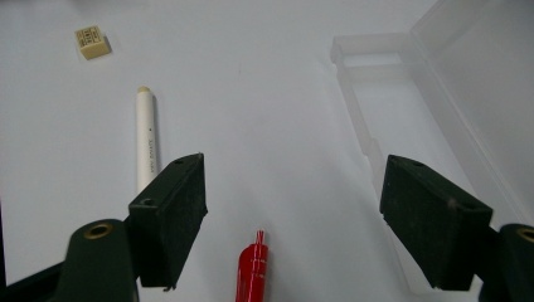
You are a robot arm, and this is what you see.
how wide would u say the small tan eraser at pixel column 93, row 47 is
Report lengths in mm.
23 millimetres

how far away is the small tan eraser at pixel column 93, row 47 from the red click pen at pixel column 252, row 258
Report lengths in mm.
248 millimetres

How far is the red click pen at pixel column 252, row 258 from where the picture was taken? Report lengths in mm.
156 millimetres

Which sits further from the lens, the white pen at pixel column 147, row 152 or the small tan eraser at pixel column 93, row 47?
The small tan eraser

